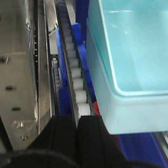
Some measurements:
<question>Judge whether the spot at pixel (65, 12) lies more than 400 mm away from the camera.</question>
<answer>yes</answer>
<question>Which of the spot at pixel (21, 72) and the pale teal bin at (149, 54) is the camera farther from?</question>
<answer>Looks like the pale teal bin at (149, 54).</answer>
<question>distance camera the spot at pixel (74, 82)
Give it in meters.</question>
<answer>0.406 m.</answer>
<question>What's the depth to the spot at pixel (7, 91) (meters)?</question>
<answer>0.231 m from the camera.</answer>
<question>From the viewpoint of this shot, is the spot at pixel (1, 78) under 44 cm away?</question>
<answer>yes</answer>
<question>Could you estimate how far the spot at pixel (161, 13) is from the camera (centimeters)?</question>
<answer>It's 42.6 cm away.</answer>
